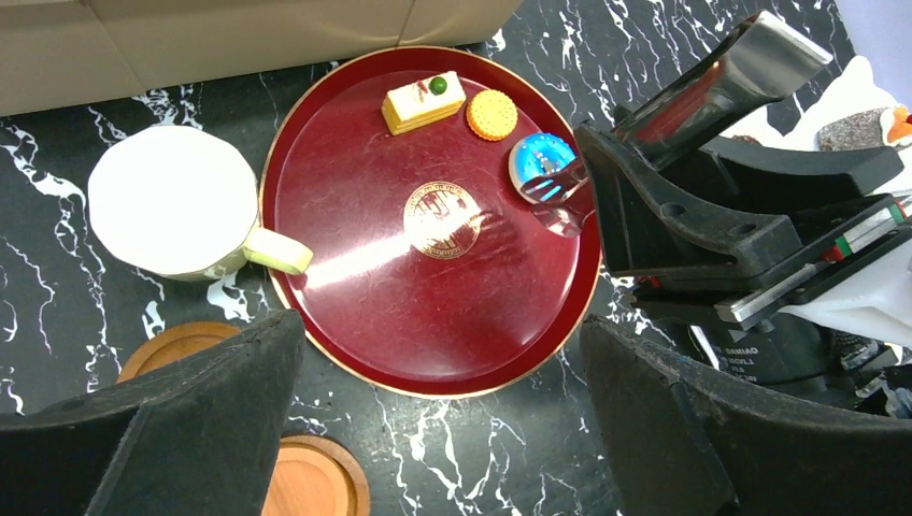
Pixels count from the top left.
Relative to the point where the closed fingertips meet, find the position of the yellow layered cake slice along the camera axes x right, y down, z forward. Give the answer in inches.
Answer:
[-0.5, -6.0, 9.3]
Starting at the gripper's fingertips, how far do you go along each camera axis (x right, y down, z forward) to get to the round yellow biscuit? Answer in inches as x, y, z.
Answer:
[1.7, -6.0, 11.0]
